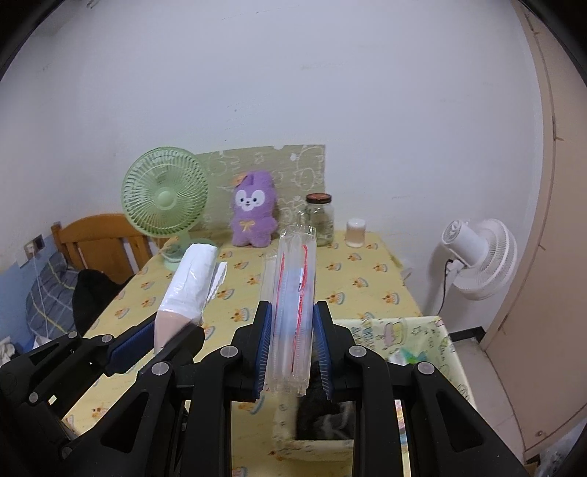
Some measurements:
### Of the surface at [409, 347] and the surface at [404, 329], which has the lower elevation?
The surface at [409, 347]

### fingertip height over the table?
204 mm

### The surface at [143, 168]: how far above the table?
283 mm

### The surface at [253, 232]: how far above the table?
46 mm

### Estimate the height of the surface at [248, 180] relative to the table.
182 mm

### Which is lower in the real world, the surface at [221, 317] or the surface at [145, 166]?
The surface at [221, 317]

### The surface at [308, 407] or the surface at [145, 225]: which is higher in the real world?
The surface at [145, 225]

